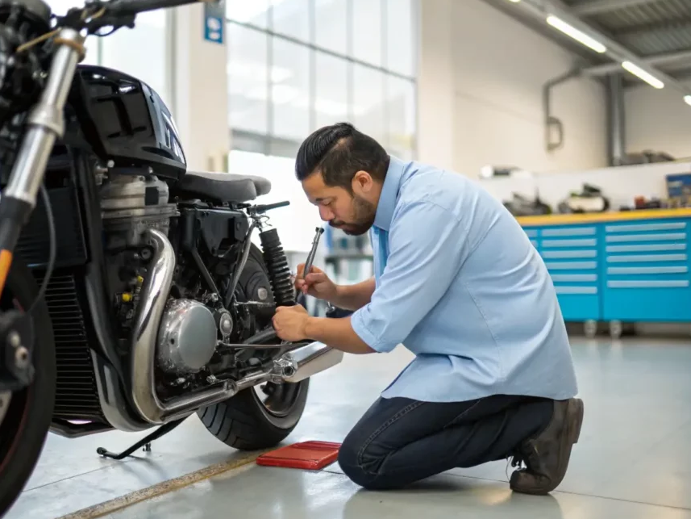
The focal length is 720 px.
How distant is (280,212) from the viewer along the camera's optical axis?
21.9 feet

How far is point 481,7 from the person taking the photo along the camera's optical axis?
9.78 metres

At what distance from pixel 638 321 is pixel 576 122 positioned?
7.01 meters

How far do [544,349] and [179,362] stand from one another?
0.84 m

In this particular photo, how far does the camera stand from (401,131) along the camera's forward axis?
8358 mm

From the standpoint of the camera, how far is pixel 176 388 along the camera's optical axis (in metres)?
1.63

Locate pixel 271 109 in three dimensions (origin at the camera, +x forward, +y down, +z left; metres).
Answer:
(6.72, -1.39, 0.69)

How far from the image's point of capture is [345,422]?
258 cm

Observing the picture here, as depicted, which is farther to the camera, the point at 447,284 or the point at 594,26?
the point at 594,26

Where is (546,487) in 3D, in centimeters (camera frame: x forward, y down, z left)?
(167, 53, -47)

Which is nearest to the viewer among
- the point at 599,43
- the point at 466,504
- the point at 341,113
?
the point at 466,504

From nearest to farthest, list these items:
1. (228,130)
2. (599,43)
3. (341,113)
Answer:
(228,130), (341,113), (599,43)

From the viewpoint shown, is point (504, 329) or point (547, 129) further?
point (547, 129)

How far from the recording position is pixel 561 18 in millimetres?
8127

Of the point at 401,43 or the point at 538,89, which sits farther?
the point at 538,89

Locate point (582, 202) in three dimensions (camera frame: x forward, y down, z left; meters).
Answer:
(6.26, -0.50, -2.06)

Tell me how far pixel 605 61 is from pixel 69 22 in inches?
502

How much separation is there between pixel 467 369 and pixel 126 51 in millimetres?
4519

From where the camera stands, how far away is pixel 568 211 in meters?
6.39

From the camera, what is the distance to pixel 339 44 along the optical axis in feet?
25.2

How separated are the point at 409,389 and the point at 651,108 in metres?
13.2

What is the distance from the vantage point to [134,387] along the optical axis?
1.46 meters

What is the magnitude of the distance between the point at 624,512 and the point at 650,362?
284cm
